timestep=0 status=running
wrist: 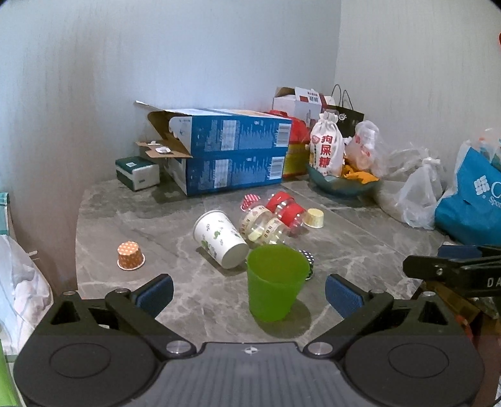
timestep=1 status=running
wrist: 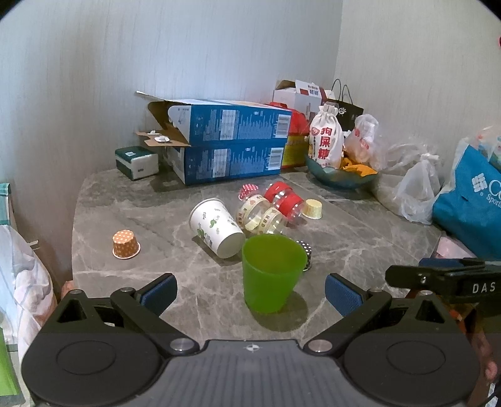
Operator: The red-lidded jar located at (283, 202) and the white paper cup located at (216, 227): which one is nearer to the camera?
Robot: the white paper cup
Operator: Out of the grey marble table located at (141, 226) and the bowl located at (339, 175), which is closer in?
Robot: the grey marble table
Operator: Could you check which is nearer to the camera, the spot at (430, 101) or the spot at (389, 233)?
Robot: the spot at (389, 233)
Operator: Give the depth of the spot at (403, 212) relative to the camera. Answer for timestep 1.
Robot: 0.533 m
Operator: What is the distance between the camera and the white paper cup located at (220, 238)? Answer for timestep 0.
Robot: 0.350 m
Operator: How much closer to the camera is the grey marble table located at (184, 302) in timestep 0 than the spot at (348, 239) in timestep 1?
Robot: 0.146 m
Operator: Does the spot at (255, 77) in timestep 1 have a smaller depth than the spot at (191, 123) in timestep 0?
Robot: no
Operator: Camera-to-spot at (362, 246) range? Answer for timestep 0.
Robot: 0.455 m
